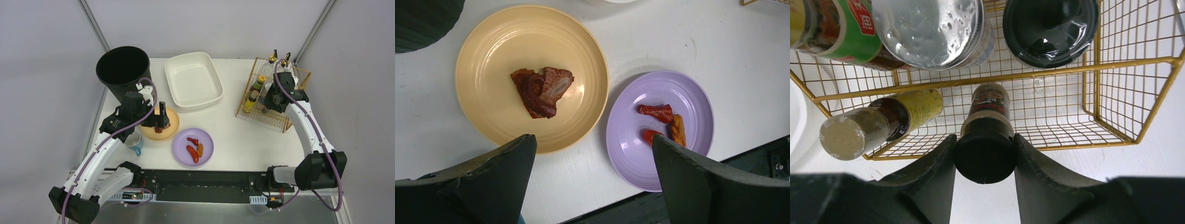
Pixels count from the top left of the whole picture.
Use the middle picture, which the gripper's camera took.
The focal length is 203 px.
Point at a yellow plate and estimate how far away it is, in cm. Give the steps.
Pixel: (488, 56)
Edge pixels: (456, 61), (608, 94)
Size in the image = √((608 - 456)² + (94 - 61)²) = 156 px
True size ≈ 20.0 cm
Distance = focal length × true size / size in the image = 203 × 20.0 / 156 = 26.0 cm
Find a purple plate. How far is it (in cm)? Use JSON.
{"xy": [628, 140], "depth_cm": 34.3}
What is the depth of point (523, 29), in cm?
27.6
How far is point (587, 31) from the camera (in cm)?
28.2
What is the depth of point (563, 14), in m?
0.27
